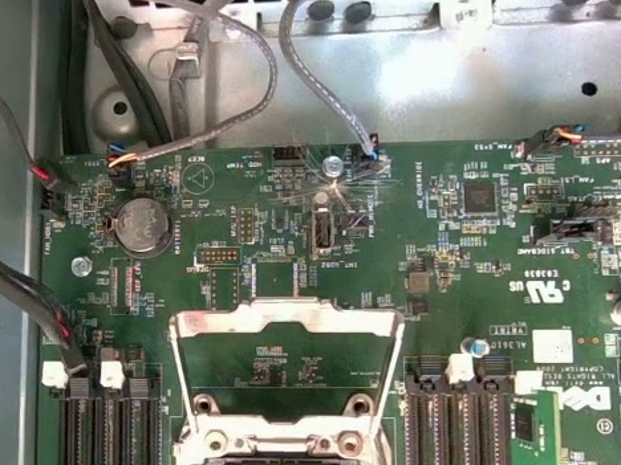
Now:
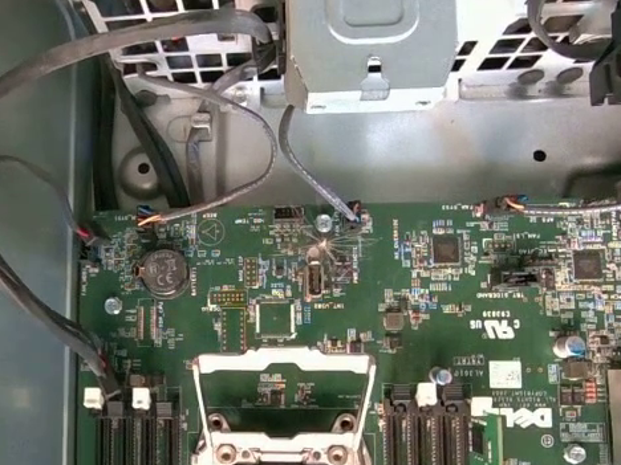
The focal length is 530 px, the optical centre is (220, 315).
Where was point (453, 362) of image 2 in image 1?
[489, 331]
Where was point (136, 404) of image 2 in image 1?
[105, 382]
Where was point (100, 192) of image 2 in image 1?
[69, 135]
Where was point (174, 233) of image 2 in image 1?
[154, 181]
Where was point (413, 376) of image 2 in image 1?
[441, 349]
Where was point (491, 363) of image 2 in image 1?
[536, 333]
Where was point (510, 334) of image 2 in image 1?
[558, 298]
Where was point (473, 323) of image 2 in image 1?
[512, 285]
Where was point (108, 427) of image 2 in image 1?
[74, 410]
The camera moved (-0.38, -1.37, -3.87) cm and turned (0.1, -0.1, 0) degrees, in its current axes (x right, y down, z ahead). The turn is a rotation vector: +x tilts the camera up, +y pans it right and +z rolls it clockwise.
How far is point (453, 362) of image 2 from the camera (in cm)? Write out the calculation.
Match in image 1: (489, 331)
Lens distortion: small
Without the rotation = (489, 331) rotated by (-0.1, 0.1, 0) degrees = (490, 332)
Disparity in x = 490 - 453 = 37 px
Pixels from centre = 490 - 220 = 270 px
Depth = (focal length * move right - pixels from centre * move ahead) / disparity = (530 * (-0.38) - 270 * (-3.87)) / 37 = (-201.4 - (-1044.9)) / 37 = 843.5 / 37 = 22.8 cm
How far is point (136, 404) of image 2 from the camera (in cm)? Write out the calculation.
Match in image 1: (105, 382)
Lens distortion: small
Without the rotation = (105, 382) rotated by (-0.1, 0.1, 0) degrees = (106, 383)
Disparity in x = 106 - 136 = -30 px
Pixels from centre = 106 - 220 = -114 px
Depth = (focal length * move right - pixels from centre * move ahead) / disparity = (530 * (-0.38) - (-114) * (-3.87)) / (-30) = (-201.4 - 441.18) / (-30) = -642.58 / (-30) = 21.4 cm
